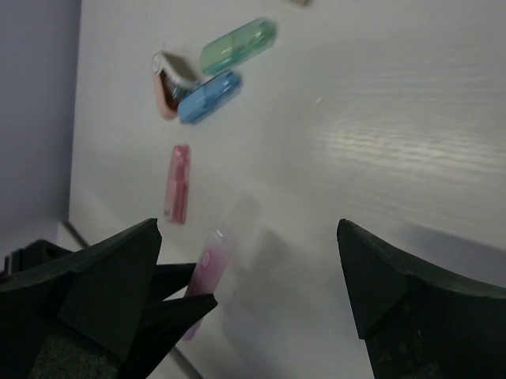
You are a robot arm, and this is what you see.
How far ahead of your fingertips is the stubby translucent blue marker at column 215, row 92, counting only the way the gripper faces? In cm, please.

16.2 cm.

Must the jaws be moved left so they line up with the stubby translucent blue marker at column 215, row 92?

Yes.

